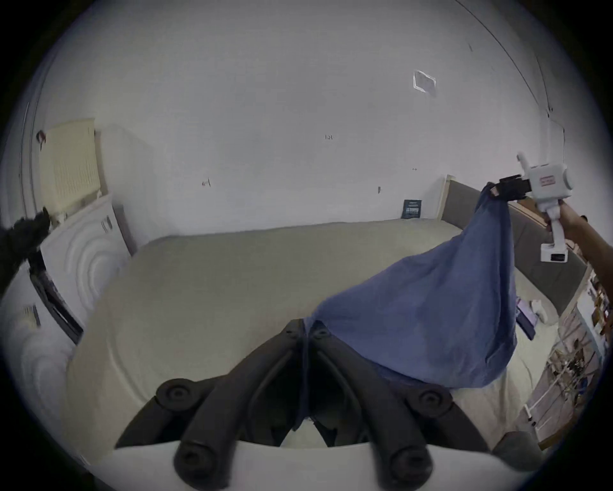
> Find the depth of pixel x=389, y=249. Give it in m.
0.755
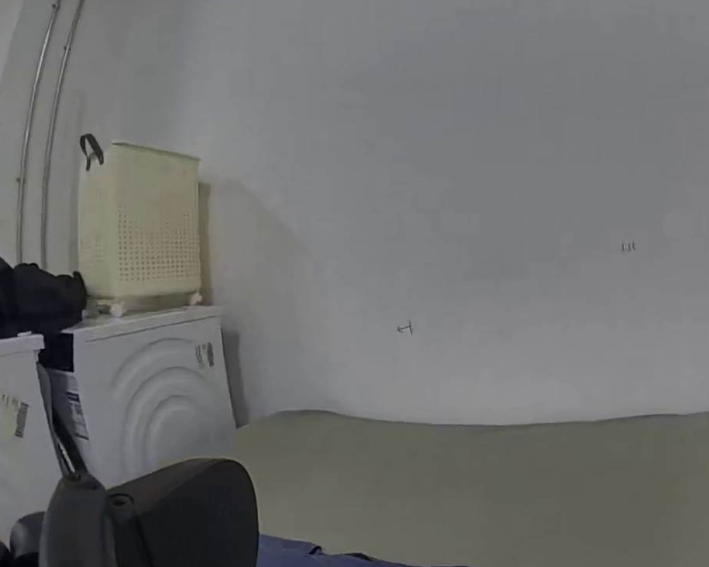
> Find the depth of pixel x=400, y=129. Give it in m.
1.248
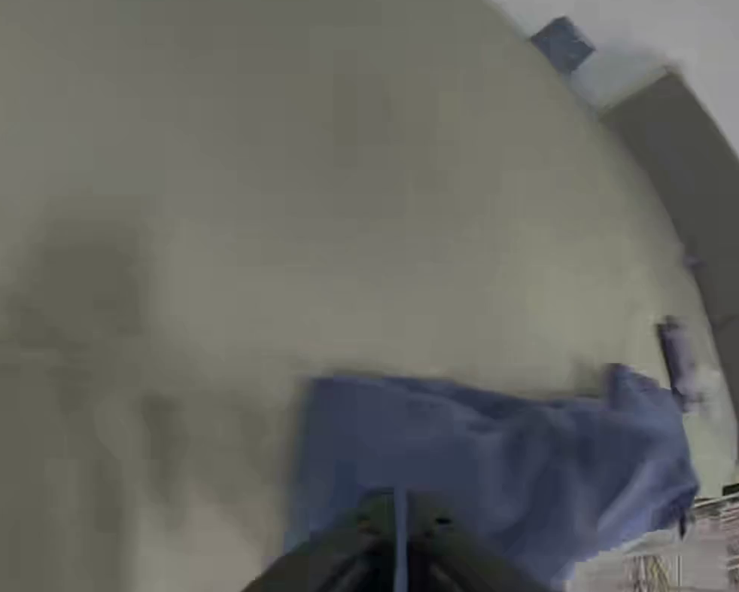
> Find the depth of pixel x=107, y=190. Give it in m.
0.158
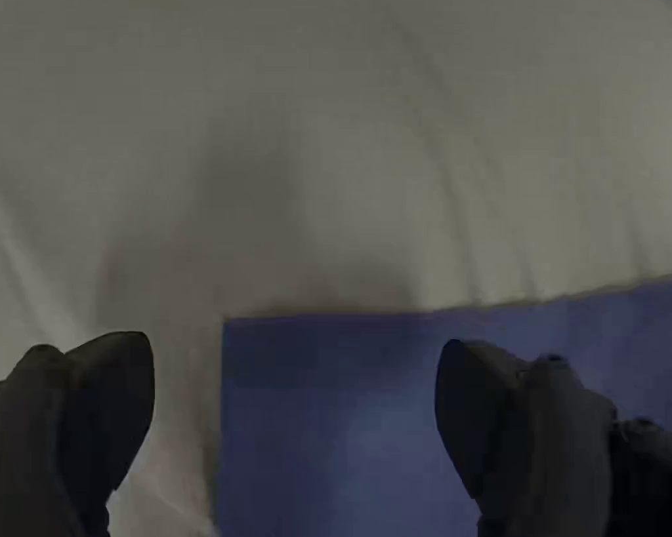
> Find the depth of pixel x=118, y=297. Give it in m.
0.144
